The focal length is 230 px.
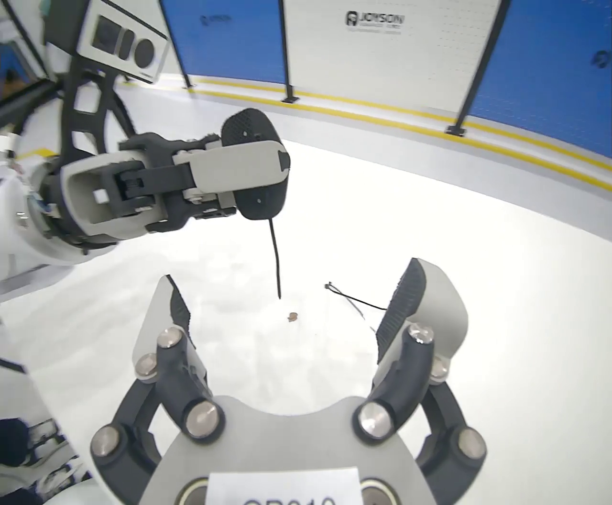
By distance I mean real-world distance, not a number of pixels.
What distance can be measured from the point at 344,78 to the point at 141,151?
208.5 cm

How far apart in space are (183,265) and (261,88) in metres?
2.39

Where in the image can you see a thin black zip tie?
(278,279)

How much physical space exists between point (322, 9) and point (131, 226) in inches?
81.06

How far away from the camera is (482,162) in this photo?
1474 mm

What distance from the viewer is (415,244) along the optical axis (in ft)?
1.08

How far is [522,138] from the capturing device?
1.45 m

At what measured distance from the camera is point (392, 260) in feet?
1.04

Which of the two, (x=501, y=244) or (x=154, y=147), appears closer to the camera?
(x=154, y=147)

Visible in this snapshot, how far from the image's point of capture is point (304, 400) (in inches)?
8.98

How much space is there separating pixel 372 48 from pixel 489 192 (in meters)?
1.23

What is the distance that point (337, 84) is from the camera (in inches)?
69.52

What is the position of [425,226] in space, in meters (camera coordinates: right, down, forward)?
(0.208, -0.040, 0.348)

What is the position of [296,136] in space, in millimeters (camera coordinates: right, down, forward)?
(35, -908, 1783)

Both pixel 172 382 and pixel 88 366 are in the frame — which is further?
pixel 88 366

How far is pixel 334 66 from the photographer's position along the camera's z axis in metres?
1.67

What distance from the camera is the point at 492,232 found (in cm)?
33.3

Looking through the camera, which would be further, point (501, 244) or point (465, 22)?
point (465, 22)
